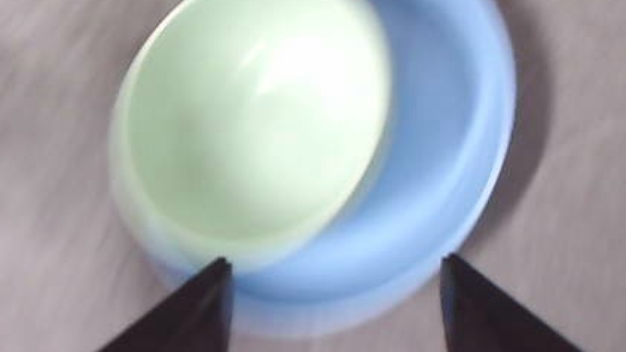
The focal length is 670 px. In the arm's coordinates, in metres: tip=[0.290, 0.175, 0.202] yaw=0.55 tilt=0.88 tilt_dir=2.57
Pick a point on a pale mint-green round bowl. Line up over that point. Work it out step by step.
Pale mint-green round bowl: pixel (253, 104)
Going straight down, the gripper lands at: (536, 345)
Error right in the image ~ -0.127 m
Error up in the image ~ 0.121 m
Image right, in the arm's axes = (cos(yaw), sin(yaw)) = (cos(0.55), sin(0.55)) = (0.853, 0.523)
Image up, in the arm's axes = (-sin(yaw), cos(yaw)) = (-0.523, 0.853)
Move = error right * image right + error up * image up = -0.127 * (0.853, 0.523) + 0.121 * (-0.523, 0.853) = (-0.172, 0.037) m
New position = tip + move = (0.290, 0.175) + (-0.172, 0.037) = (0.118, 0.212) m
Length of the move = sqrt((-0.172)**2 + 0.037**2) = 0.176 m
Lined up already (within 0.02 m)? 0.176 >= 0.02, so no
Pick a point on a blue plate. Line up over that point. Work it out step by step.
Blue plate: pixel (372, 257)
Going straight down, the gripper lands at: (536, 345)
Error right in the image ~ -0.067 m
Error up in the image ~ 0.039 m
Image right, in the arm's axes = (cos(yaw), sin(yaw)) = (cos(0.55), sin(0.55)) = (0.853, 0.523)
Image up, in the arm's axes = (-sin(yaw), cos(yaw)) = (-0.523, 0.853)
Move = error right * image right + error up * image up = -0.067 * (0.853, 0.523) + 0.039 * (-0.523, 0.853) = (-0.078, -0.002) m
New position = tip + move = (0.290, 0.175) + (-0.078, -0.002) = (0.212, 0.173) m
Length of the move = sqrt((-0.078)**2 + (-0.002)**2) = 0.078 m
Lined up already (within 0.02 m)? 0.078 >= 0.02, so no
